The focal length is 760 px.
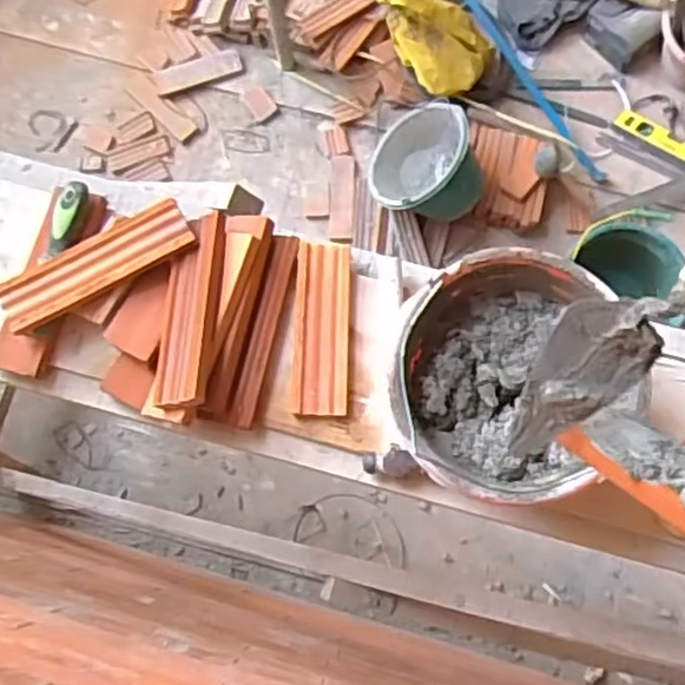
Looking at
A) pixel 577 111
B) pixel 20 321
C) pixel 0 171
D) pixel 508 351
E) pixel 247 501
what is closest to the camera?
pixel 508 351

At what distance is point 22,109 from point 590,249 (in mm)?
1522

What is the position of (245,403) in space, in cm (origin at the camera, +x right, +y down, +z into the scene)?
(-10.9, 6.9, 86.3)

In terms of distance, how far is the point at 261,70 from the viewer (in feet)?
6.795

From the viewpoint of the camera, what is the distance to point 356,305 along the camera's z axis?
913mm

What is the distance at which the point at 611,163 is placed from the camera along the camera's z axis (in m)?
1.985

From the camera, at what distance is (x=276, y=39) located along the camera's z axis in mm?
2023

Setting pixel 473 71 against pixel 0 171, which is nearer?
pixel 0 171

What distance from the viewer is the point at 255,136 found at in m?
2.054

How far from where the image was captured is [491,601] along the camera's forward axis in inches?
43.41

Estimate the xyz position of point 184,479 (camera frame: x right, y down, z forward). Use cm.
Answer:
(-38.3, 33.2, 185.8)

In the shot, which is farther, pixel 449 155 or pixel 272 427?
pixel 449 155

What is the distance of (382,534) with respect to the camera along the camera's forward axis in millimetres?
1804

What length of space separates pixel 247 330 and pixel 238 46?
144.5 centimetres

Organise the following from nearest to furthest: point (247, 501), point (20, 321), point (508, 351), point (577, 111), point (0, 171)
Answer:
point (508, 351)
point (20, 321)
point (0, 171)
point (247, 501)
point (577, 111)

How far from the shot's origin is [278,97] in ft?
6.784

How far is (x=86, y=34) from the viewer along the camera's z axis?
213.7 cm

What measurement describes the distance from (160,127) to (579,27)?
115.1cm

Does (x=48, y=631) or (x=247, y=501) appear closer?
(x=48, y=631)

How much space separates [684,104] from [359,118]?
86.7cm

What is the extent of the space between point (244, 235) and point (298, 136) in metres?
1.236

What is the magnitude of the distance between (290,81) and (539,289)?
1.463 metres

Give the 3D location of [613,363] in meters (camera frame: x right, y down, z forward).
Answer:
(0.187, 0.015, 0.522)
